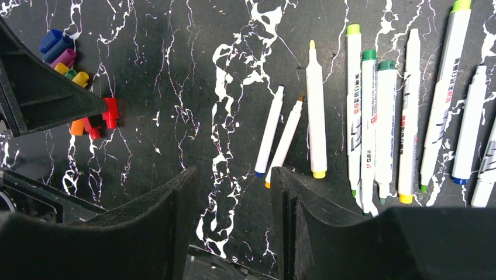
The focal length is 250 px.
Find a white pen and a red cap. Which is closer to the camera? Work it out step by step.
White pen: pixel (476, 95), depth ~ 17.0 cm
Red cap: pixel (110, 115), depth ~ 27.8 cm
Compare the depths: 17.0 < 27.8
Closer: white pen
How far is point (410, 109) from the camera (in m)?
0.182
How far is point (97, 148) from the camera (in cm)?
30.4
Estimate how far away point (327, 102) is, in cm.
20.9
